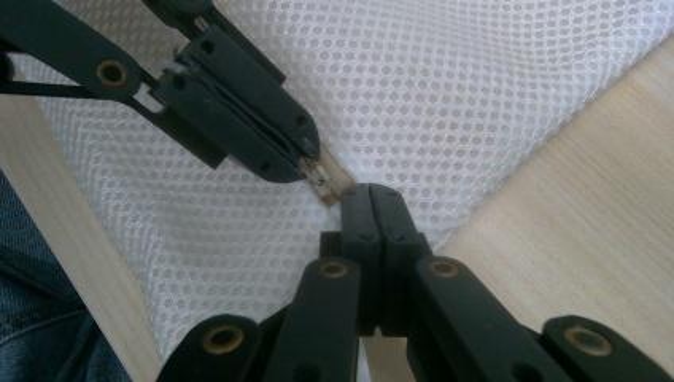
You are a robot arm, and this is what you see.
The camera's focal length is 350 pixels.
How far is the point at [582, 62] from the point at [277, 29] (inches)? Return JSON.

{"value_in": 4.2}

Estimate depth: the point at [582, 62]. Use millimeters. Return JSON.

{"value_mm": 116}

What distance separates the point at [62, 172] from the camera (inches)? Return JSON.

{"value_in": 5.1}

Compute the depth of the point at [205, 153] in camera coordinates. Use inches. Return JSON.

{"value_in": 3.5}

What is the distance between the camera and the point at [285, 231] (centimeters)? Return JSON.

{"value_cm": 9.8}

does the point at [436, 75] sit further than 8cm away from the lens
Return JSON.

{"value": true}

